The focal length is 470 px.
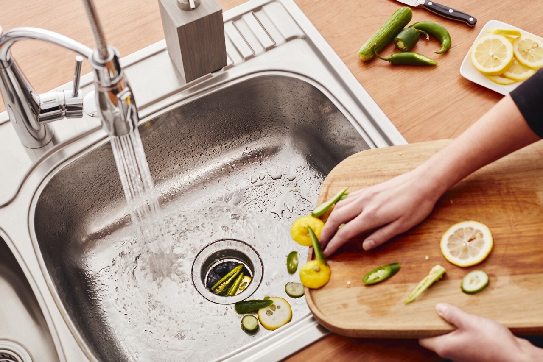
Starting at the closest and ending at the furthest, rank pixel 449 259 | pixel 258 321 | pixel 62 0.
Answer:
pixel 449 259 → pixel 258 321 → pixel 62 0

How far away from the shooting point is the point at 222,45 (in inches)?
43.7

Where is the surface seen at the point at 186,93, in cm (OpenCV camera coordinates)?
(-21, -22, 114)

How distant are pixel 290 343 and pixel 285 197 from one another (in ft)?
1.52

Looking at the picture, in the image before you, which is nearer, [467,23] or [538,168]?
[538,168]

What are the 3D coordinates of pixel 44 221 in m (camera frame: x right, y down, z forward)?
(-0.50, 0.09, 1.03)

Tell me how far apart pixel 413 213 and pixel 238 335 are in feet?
1.57

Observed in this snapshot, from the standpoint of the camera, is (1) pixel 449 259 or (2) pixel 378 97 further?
(2) pixel 378 97

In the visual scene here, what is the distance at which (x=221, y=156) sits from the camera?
1300mm

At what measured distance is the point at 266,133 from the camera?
4.33 ft

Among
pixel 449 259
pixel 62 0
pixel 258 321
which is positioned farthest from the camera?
pixel 62 0

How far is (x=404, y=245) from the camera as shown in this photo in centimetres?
90

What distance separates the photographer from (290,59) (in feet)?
3.91

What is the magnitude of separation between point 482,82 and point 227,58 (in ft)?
2.05

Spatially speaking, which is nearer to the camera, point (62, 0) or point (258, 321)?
point (258, 321)

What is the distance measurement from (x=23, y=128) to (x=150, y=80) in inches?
12.4

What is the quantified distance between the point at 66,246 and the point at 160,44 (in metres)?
0.55

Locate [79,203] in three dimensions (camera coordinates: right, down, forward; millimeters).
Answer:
(-466, 55, 1128)

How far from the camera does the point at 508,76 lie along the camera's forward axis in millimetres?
1102

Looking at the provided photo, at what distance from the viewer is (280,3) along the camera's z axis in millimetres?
1264

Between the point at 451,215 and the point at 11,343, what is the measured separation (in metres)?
0.94

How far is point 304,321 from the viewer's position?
0.88m

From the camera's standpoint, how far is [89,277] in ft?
3.67
